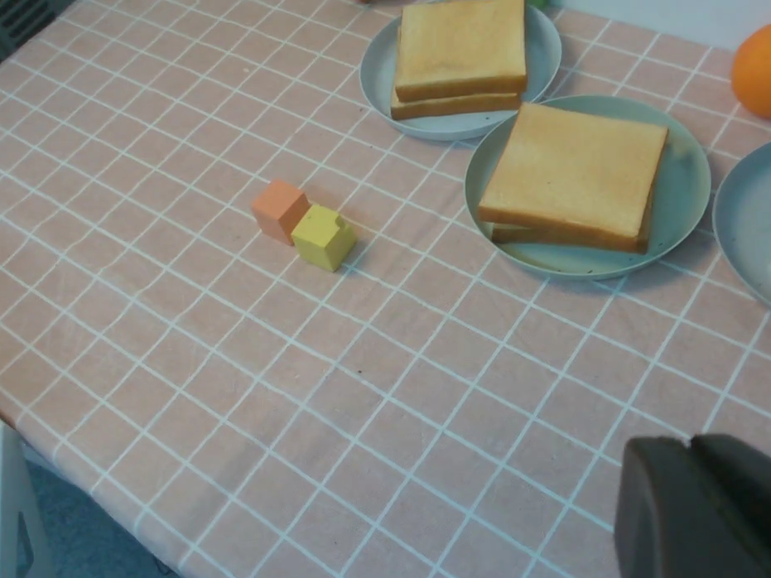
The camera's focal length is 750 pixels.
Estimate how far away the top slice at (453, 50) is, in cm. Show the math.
True span ≈ 10.9 cm
Opposite edges: (397, 52), (524, 48)
Span in the image = √((524 - 397)² + (52 - 48)²) = 127 px
Distance from the camera = focal length · true span / span in the image = 750 · 10.9 / 127 = 64.4 cm
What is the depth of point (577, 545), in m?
0.47
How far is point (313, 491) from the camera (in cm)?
51.8
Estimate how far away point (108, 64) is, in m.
0.83
